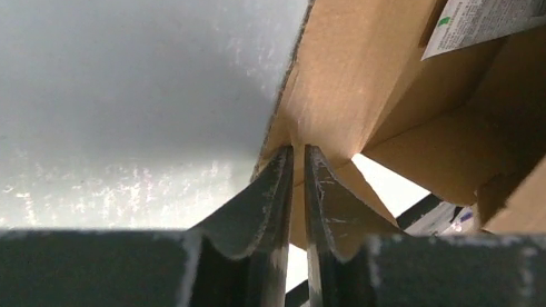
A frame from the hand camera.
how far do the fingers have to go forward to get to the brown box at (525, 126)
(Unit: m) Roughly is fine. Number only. 0.06
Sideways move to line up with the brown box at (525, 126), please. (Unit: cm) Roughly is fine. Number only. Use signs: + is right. 13
